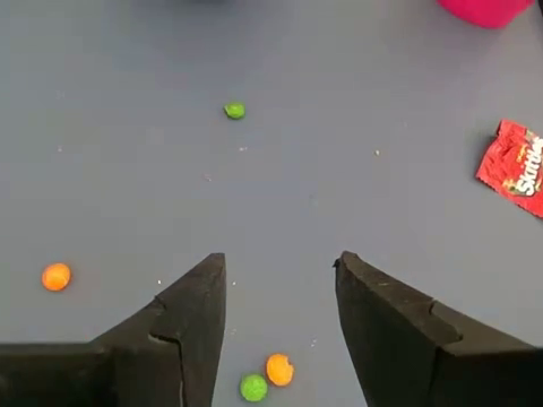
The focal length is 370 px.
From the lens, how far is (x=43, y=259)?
19.8 cm

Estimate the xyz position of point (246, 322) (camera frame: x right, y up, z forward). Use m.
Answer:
(-0.015, -0.070, 0.213)

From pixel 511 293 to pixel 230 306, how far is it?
8.13 inches

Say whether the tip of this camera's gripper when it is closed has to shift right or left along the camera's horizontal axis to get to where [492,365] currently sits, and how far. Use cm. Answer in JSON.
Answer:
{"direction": "right", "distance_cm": 2.6}

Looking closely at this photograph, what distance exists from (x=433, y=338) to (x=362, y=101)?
28.8 cm

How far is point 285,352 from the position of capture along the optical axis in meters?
0.21

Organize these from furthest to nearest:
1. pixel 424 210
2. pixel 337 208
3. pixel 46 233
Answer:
pixel 424 210
pixel 337 208
pixel 46 233

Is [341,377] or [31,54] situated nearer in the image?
[341,377]

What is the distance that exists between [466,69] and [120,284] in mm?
383

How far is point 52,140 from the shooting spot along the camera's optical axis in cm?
23.0

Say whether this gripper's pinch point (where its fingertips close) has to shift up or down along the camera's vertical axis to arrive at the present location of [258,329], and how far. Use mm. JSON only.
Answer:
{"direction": "down", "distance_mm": 55}

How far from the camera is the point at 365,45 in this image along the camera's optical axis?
35.9 cm

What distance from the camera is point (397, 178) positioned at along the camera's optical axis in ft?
0.96

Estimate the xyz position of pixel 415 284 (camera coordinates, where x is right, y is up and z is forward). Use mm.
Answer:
(98, -55, 256)

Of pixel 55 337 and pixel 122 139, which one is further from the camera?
pixel 122 139

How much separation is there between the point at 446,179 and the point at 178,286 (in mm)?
283

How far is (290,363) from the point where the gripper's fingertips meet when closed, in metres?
0.12

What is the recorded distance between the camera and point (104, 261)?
20.6cm

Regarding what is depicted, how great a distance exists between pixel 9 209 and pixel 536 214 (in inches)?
15.27

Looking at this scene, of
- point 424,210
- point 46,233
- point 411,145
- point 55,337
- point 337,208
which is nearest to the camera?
point 55,337

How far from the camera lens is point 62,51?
0.864 ft

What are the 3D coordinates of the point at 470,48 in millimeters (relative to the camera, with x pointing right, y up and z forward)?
(210, 166, 402)

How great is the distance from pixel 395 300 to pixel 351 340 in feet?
0.07

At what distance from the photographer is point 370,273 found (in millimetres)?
93

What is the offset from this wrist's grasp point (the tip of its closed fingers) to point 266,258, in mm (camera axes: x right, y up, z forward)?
(-7, -16, 125)

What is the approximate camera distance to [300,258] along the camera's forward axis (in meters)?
0.24

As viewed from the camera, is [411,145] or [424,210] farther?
[411,145]
